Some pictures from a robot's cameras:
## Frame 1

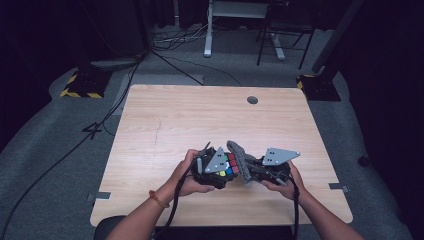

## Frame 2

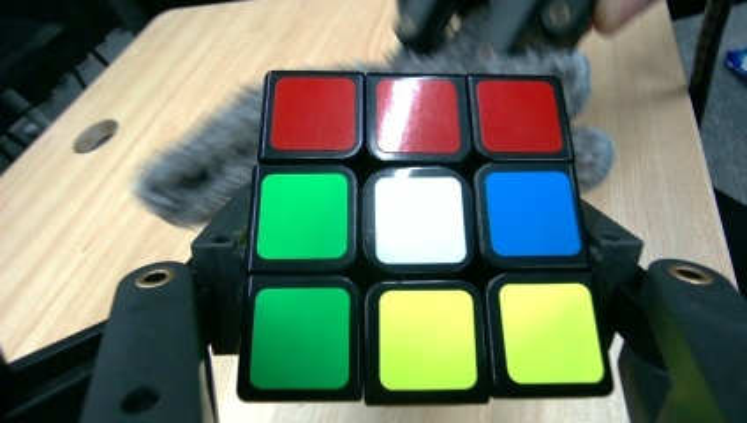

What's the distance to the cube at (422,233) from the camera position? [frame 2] Approx. 7.1 cm
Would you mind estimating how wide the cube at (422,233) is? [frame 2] Approx. 2.0 cm
